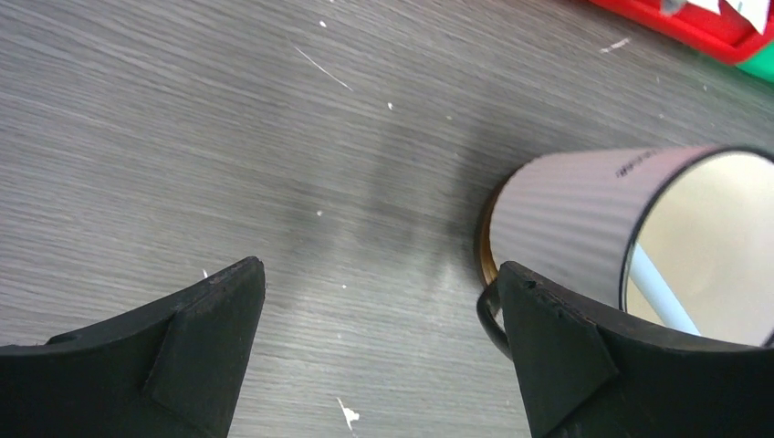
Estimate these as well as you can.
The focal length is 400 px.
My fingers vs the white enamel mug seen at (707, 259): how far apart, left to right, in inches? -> I'd say 5.7 in right.
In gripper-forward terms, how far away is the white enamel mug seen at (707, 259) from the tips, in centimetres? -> Approx. 1.7 cm.
